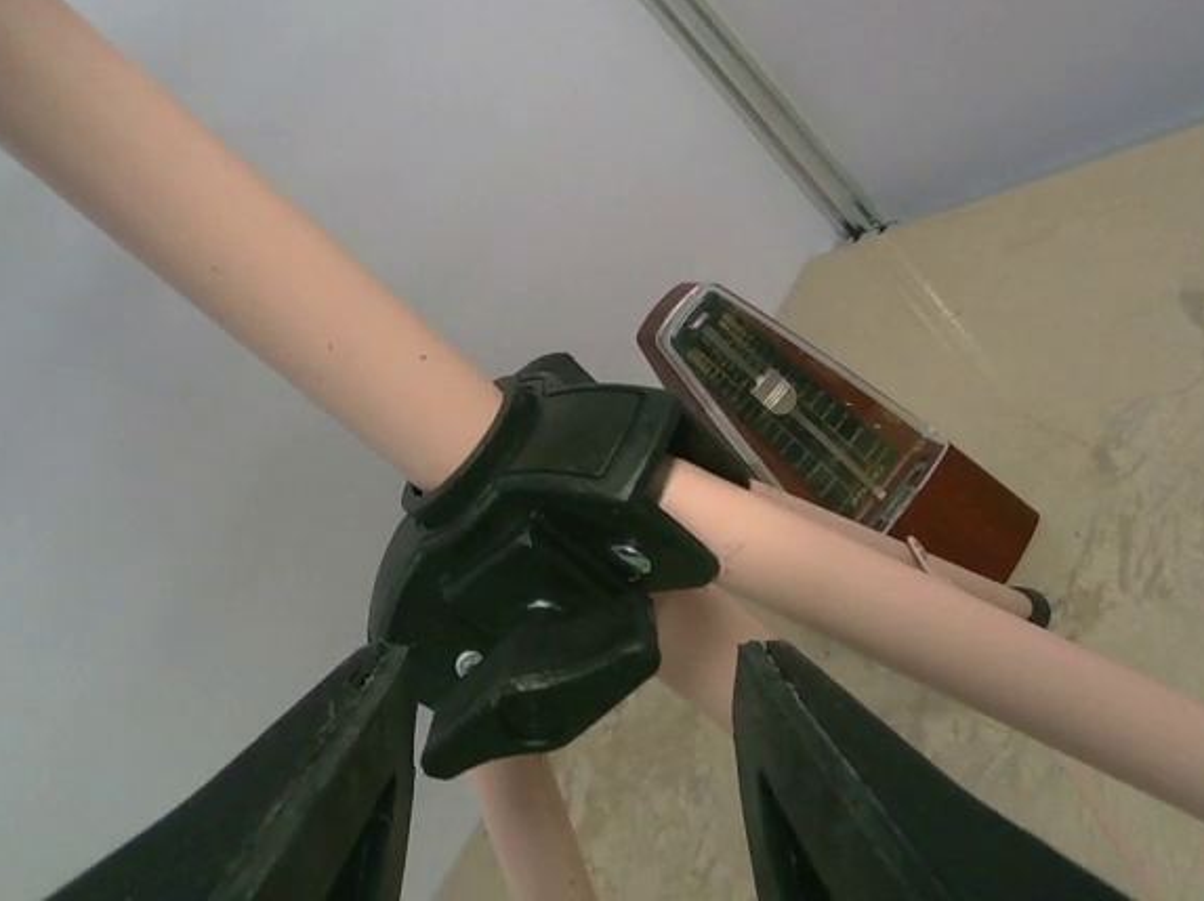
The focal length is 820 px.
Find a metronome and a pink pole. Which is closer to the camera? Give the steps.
Metronome: at (835, 439), depth ≈ 37.5 cm
Pink pole: at (162, 166), depth ≈ 9.7 cm
Compare the depths: 9.7 < 37.5
Closer: pink pole
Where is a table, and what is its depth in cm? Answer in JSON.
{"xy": [1129, 313], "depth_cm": 43.8}
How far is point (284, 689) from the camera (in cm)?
51.2
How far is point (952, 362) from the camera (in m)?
0.520
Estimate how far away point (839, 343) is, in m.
0.637
